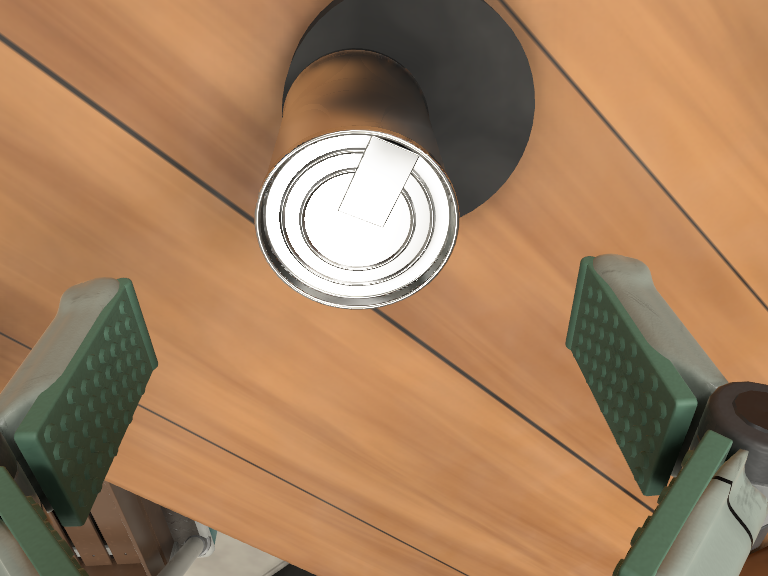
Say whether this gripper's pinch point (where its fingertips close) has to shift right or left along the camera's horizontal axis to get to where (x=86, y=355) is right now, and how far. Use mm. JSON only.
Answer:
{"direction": "left", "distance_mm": 48}

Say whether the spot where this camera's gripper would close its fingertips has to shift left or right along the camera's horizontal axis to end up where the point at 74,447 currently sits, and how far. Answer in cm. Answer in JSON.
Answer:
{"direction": "left", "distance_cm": 4.8}

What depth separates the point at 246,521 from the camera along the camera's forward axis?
1.351 feet

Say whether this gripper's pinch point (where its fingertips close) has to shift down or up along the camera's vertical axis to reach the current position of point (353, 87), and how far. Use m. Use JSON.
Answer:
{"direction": "up", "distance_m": 0.066}

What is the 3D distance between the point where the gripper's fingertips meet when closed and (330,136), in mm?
48

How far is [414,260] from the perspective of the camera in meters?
0.18

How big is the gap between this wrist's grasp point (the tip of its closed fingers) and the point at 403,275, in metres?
0.05

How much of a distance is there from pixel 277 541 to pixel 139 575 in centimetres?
110.7

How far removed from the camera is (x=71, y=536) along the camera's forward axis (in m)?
1.28

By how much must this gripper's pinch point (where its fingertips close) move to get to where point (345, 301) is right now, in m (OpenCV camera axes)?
(-0.007, -0.001, 0.050)

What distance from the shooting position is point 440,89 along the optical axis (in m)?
0.23

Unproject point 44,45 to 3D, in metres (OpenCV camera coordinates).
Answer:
(-0.131, -0.094, 0.233)

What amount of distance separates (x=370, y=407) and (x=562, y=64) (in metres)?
0.21

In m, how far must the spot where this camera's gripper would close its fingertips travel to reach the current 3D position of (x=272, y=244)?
0.05

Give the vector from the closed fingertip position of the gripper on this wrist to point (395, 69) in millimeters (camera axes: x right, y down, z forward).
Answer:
(9, -83, 80)

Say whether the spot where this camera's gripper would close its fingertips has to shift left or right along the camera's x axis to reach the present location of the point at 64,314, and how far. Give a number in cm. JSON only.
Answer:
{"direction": "left", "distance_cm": 5.7}

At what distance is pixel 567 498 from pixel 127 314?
14.35 inches

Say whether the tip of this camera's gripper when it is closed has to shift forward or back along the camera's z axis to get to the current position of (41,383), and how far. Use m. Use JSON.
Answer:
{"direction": "back", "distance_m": 0.036}

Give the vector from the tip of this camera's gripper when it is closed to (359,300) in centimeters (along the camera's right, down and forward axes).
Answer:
(-0.2, -0.1, 5.1)

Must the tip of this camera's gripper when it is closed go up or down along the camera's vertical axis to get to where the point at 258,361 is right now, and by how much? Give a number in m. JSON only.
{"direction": "down", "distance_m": 0.035}
